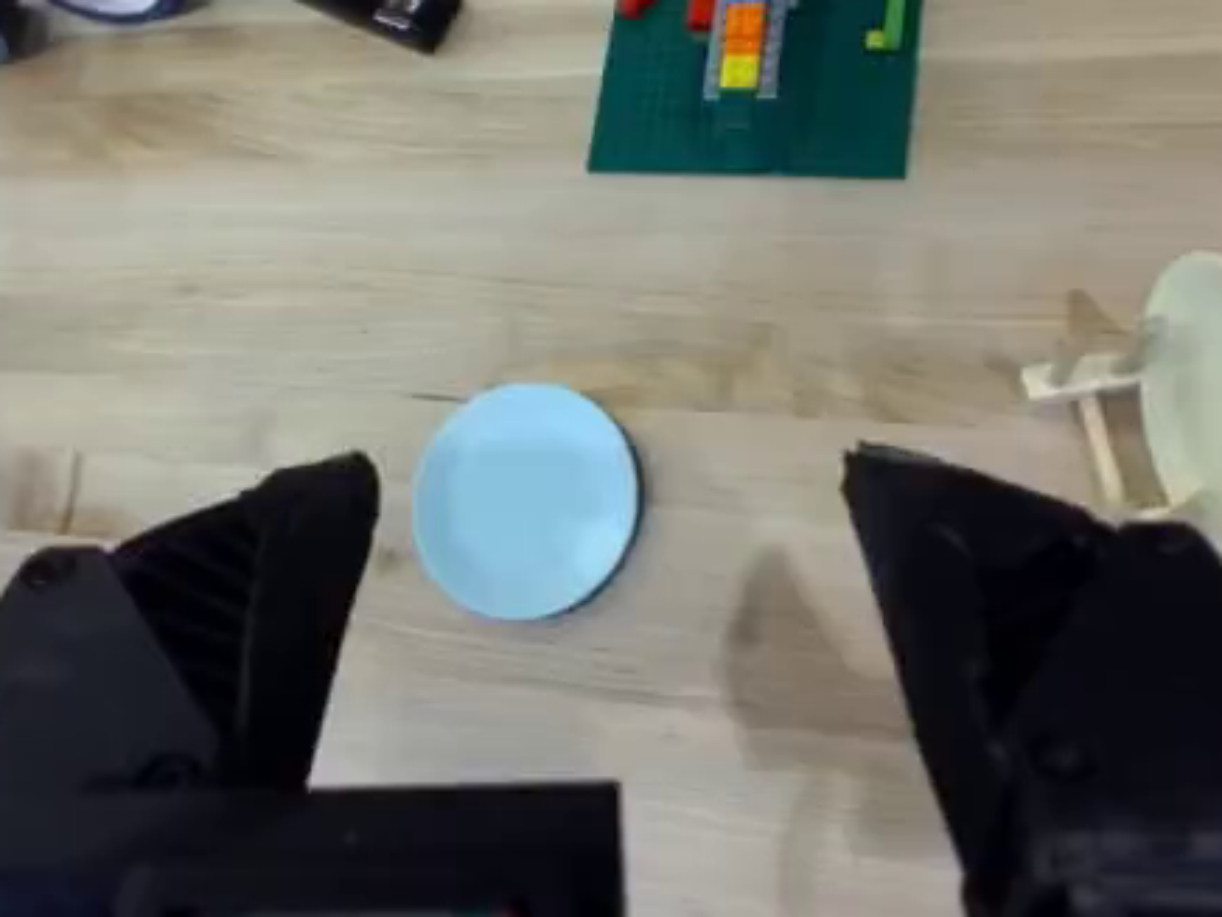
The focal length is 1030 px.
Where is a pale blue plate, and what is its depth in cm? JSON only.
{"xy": [525, 500], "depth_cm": 49.3}
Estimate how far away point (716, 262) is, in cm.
50.5
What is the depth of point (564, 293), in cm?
52.3
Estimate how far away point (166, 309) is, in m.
0.587
